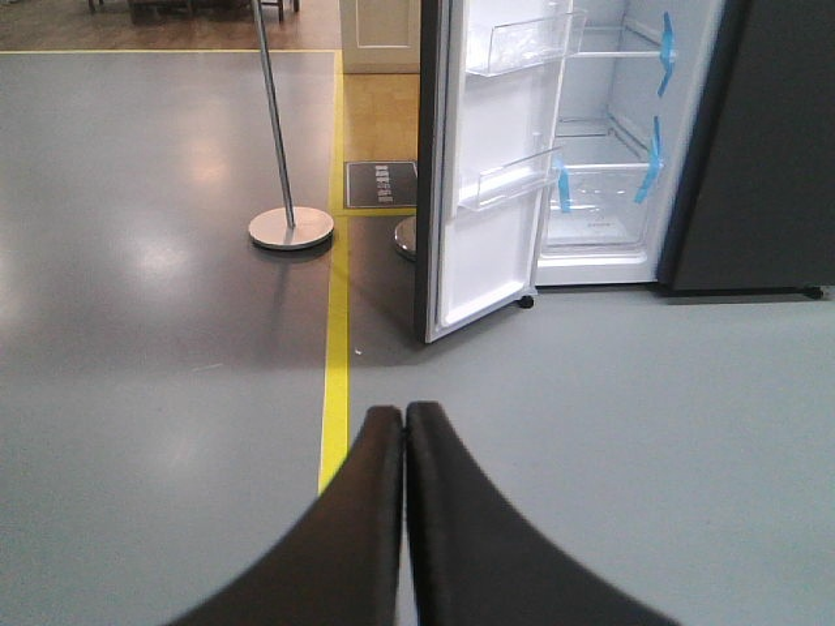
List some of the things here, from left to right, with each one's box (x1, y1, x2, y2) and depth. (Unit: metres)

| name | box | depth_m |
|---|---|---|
| metal stand round base | [249, 206, 334, 250] | 2.059 |
| open white refrigerator | [415, 0, 725, 342] | 1.709 |
| black refrigerator | [415, 0, 835, 343] | 1.612 |

